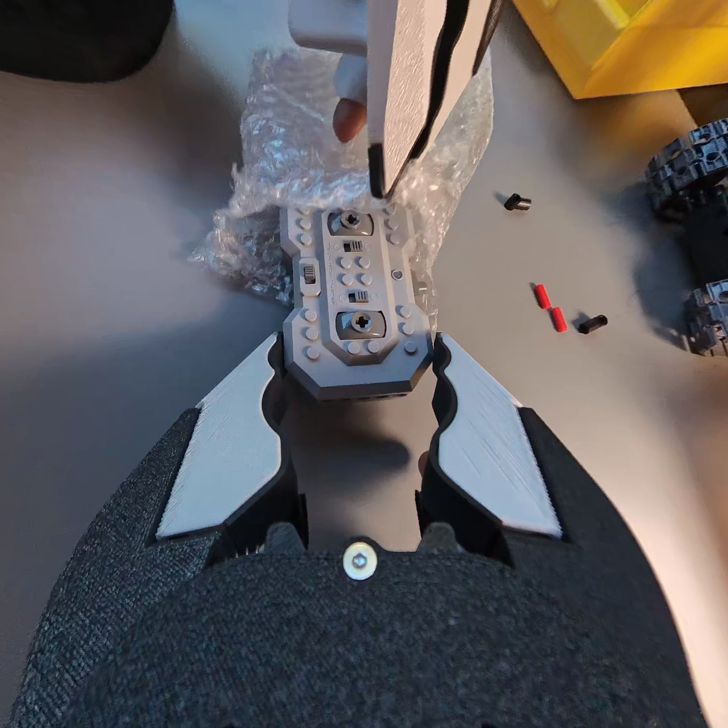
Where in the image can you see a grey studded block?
[356,291]

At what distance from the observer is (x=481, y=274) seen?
0.193m

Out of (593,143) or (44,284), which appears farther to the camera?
(593,143)

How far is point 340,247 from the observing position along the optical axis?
13.2cm

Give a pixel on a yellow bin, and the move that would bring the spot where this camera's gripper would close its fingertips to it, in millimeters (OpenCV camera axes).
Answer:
[630, 47], offset (192, -214, 68)

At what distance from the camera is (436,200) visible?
150 millimetres

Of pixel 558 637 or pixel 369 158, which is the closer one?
pixel 558 637

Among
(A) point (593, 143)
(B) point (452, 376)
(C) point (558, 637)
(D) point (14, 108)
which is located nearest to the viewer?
(C) point (558, 637)

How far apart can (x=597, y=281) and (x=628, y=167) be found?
0.408ft

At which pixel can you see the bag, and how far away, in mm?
(291, 157), 137 mm

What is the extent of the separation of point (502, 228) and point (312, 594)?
0.228 m

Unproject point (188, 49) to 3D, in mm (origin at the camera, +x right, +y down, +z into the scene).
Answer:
(-111, -199, 194)

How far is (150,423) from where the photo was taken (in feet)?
0.446

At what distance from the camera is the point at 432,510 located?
0.077 meters

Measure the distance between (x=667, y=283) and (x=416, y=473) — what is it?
238 millimetres

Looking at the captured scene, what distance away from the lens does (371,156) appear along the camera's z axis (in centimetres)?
10.5

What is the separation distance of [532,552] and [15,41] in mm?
306

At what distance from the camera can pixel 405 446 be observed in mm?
155

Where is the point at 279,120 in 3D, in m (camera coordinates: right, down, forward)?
(-0.038, -0.111, 0.139)

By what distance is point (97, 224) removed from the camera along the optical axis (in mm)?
154
